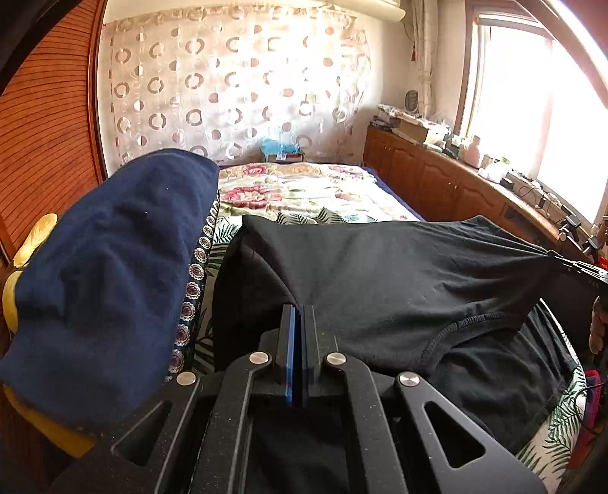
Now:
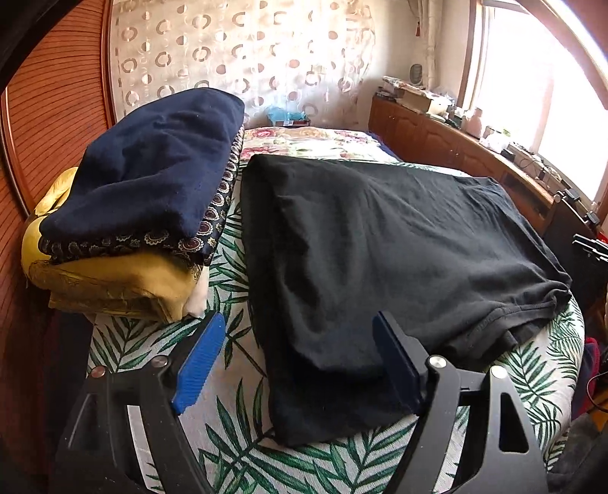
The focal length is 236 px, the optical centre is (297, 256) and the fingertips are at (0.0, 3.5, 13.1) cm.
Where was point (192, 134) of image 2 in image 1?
[139, 247]
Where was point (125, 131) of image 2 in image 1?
[57, 250]
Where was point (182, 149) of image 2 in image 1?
[123, 286]
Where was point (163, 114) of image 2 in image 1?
[108, 207]
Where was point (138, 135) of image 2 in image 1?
[72, 255]
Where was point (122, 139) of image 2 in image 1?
[50, 268]
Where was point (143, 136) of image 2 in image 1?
[79, 257]
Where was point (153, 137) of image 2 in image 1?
[91, 260]
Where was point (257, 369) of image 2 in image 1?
out of view
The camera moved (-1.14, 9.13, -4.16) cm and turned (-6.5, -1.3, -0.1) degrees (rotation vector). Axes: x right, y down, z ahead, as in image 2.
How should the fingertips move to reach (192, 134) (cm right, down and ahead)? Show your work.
Same point in image 1: (139, 247)
Lens distortion: too large to triangulate
Estimated depth ≈ 18.3 cm
Right of the camera ≈ -9.9 cm
Down from the camera ≈ -11.4 cm
Offset = (right, down, depth) − fingertips = (-9.9, -11.4, 18.3) − (0.0, 3.5, 13.1) = (-9.9, -14.9, 5.2) cm
Between the fingers? no
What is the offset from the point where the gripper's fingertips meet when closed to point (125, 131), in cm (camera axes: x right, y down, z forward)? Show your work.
Same point in image 1: (57, 250)
Lens distortion: too large to triangulate
Estimated depth ≈ 14.3 cm
Right of the camera ≈ -15.1 cm
Down from the camera ≈ -11.0 cm
Offset = (right, down, depth) − fingertips = (-15.1, -11.0, 14.3) − (0.0, 3.5, 13.1) = (-15.1, -14.5, 1.2) cm
Between the fingers? no
